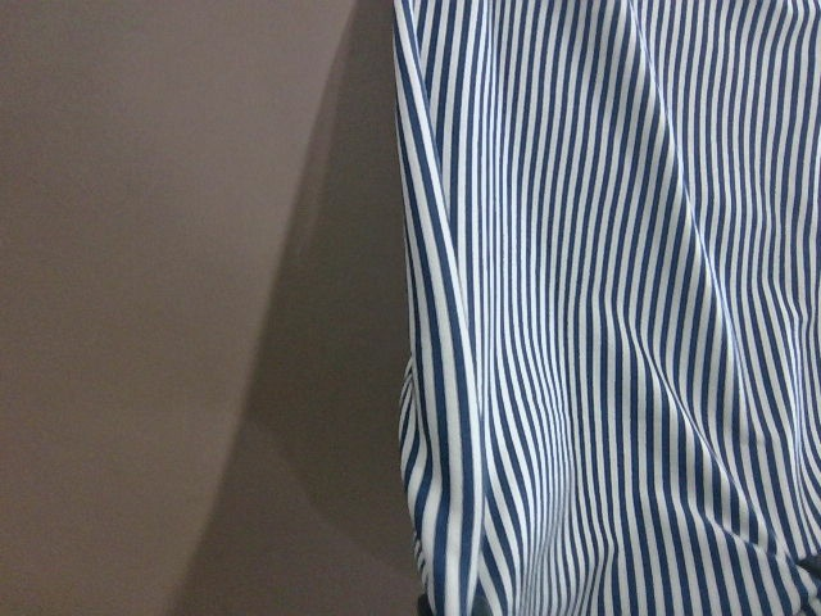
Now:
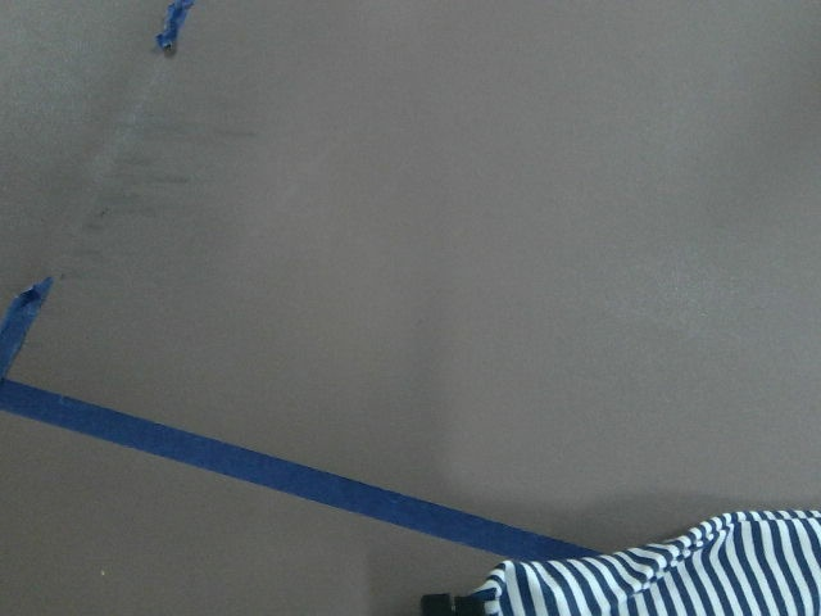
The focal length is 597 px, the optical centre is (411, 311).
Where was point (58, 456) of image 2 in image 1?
out of view
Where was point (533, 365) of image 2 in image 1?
out of view
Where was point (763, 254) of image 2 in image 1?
out of view
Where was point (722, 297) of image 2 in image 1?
out of view
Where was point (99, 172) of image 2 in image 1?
out of view
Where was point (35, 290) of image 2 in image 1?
out of view
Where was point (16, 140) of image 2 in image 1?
out of view
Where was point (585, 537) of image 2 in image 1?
out of view
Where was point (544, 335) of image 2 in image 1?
out of view
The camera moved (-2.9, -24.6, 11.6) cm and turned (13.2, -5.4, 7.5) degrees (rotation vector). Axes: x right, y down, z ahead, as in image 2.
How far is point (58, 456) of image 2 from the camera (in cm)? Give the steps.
Match in image 1: out of view, so can't triangulate
Depth by eye ≈ 19.6 cm
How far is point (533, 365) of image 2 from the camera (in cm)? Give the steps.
Match in image 1: out of view, so can't triangulate
Depth by eye ≈ 22.2 cm
